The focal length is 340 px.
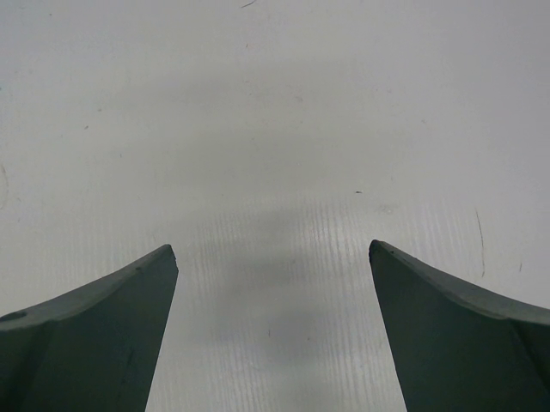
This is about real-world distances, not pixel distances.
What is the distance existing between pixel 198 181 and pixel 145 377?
0.156 meters

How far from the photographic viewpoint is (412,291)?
0.105m

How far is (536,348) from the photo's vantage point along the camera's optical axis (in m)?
0.055

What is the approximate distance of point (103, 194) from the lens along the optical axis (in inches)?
9.68

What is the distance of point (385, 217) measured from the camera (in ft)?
0.800

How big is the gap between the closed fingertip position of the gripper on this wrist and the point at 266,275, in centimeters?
9.4

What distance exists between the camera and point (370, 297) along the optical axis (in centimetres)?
23.7

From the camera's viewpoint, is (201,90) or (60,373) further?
(201,90)

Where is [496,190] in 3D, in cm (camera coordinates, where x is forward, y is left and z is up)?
(24.6, -16.3, 1.5)

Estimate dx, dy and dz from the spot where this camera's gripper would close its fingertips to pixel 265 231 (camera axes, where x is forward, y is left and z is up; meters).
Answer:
(0.093, 0.007, 0.003)

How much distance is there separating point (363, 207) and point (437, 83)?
114mm

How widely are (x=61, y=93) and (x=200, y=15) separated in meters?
0.125

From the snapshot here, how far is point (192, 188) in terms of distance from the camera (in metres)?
0.247

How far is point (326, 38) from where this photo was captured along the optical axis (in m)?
0.262

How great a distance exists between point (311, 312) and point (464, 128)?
0.179 meters

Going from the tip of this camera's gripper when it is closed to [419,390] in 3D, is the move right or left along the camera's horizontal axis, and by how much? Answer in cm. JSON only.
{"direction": "right", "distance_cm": 4.5}

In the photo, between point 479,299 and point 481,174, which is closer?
point 479,299

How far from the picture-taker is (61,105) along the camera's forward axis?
0.255 metres

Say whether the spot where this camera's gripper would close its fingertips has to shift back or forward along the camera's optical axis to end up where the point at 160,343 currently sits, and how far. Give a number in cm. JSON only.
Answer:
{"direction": "back", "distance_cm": 2.2}

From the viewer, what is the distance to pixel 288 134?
0.826 feet

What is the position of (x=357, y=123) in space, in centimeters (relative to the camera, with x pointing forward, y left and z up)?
(25.3, -6.2, 6.6)

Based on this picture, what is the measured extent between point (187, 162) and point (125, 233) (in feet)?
0.225

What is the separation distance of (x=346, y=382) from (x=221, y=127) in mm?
204

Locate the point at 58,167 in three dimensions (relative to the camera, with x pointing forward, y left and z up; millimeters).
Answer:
(248, 163, 32)
